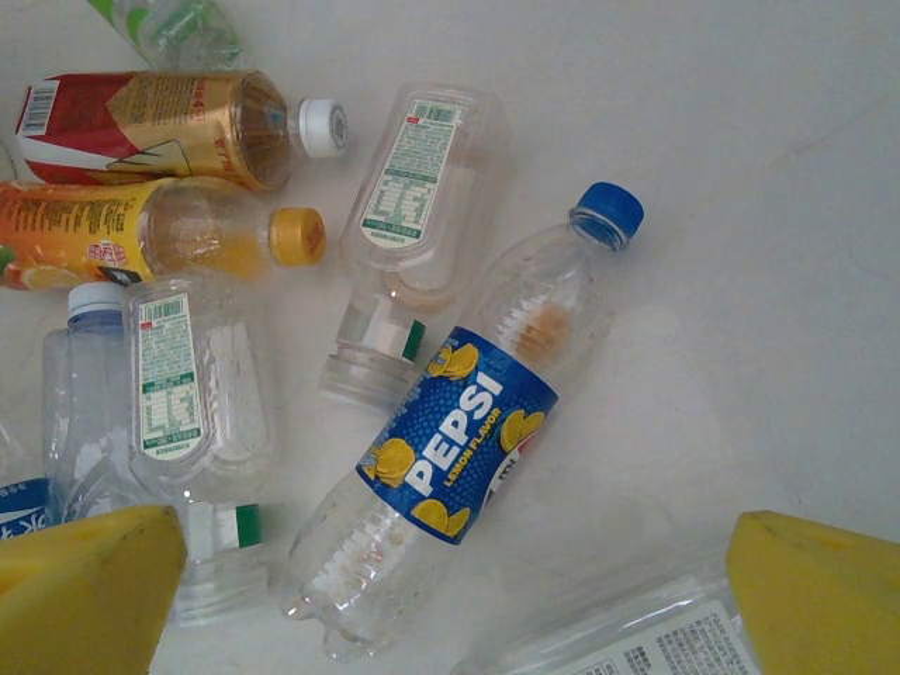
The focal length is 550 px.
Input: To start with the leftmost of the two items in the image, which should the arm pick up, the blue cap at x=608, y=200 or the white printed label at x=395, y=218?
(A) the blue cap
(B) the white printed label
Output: B
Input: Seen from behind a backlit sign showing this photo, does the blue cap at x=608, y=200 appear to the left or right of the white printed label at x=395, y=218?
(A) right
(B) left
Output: B
